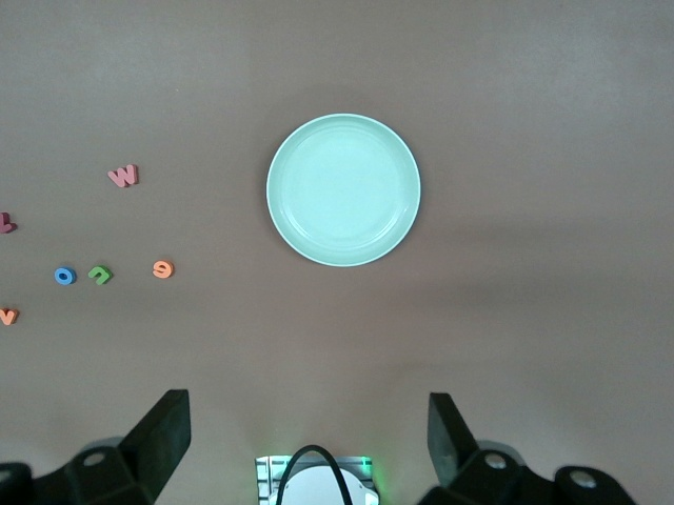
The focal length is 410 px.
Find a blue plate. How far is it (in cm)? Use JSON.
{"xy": [342, 181], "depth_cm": 54.1}
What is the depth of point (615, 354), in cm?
62.6
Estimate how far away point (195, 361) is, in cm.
62.7
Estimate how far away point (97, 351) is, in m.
0.62
